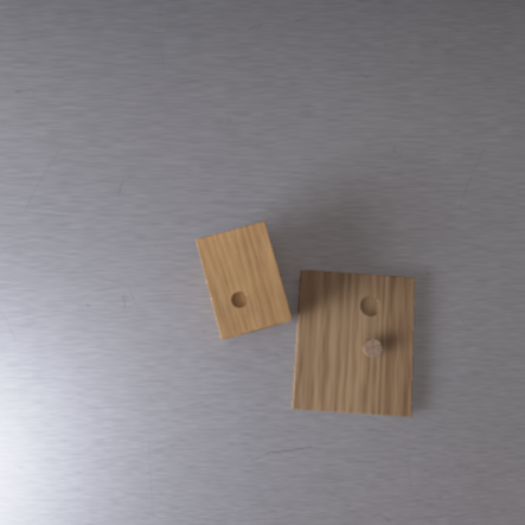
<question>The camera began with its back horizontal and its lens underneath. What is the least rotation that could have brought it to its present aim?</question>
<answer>8°</answer>
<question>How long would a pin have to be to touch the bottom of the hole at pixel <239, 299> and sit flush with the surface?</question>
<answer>4 mm</answer>
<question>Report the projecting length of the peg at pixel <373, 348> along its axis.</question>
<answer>11 mm</answer>
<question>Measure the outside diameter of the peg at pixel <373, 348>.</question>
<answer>12 mm</answer>
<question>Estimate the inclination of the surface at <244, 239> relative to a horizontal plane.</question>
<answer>0°</answer>
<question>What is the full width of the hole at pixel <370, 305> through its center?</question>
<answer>15 mm</answer>
